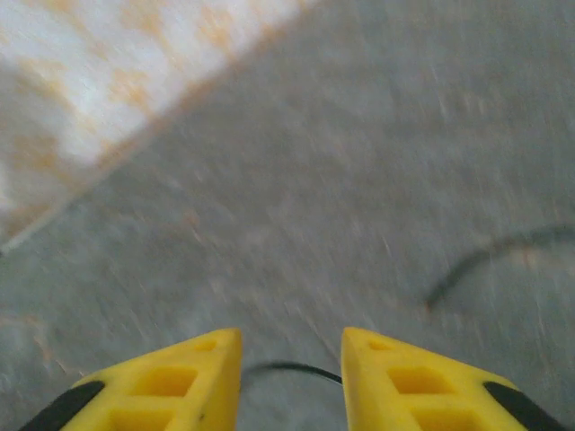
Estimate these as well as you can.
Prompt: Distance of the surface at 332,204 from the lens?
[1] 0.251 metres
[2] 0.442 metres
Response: 1

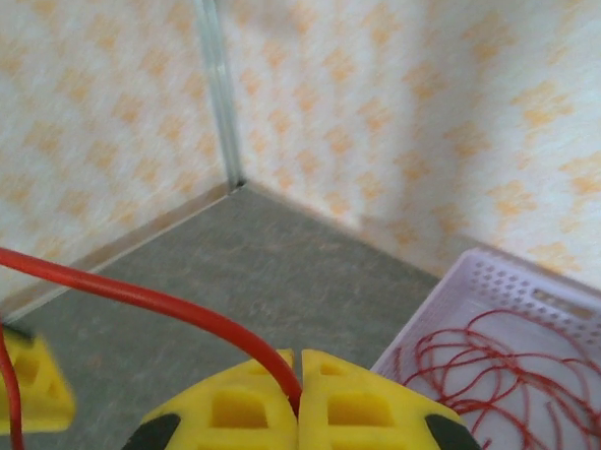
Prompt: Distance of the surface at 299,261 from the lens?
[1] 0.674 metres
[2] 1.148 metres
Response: 1

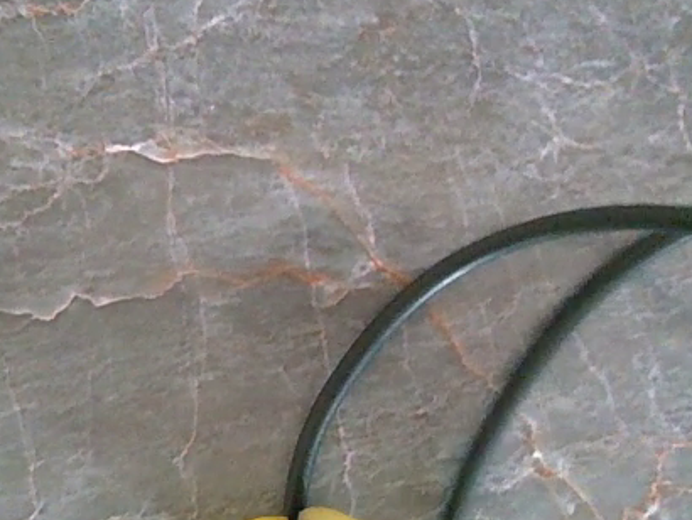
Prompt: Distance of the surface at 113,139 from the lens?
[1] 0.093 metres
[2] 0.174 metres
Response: 1

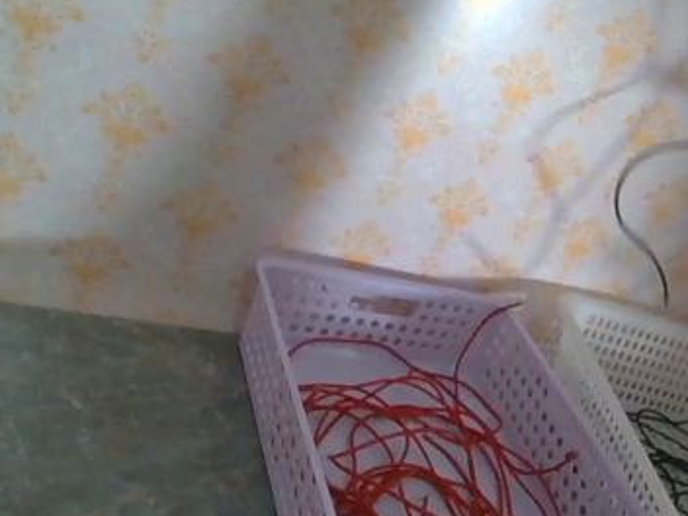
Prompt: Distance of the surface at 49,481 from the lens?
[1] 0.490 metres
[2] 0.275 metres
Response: 1

